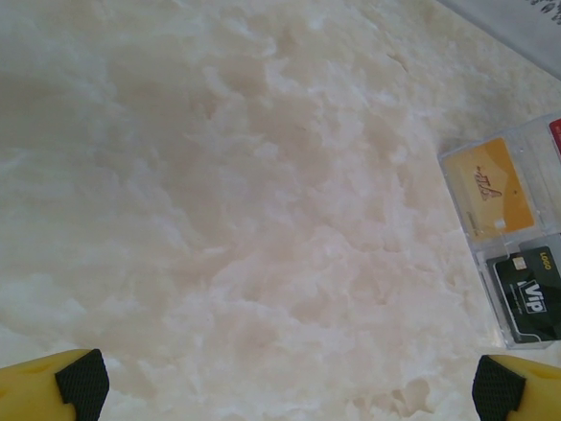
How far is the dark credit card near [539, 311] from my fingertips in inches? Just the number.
13.5

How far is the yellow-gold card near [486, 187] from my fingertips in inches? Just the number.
12.9

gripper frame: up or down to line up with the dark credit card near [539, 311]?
down

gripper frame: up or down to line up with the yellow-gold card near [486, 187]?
down

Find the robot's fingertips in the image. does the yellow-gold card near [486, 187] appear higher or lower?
higher

